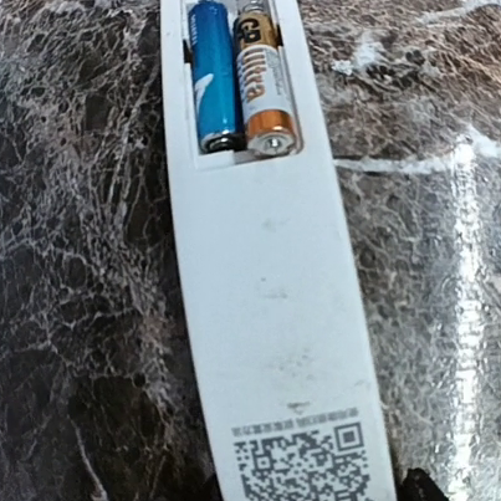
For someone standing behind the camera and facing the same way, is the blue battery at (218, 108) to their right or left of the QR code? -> Left
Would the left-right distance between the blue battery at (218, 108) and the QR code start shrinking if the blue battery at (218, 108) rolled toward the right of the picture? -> Yes
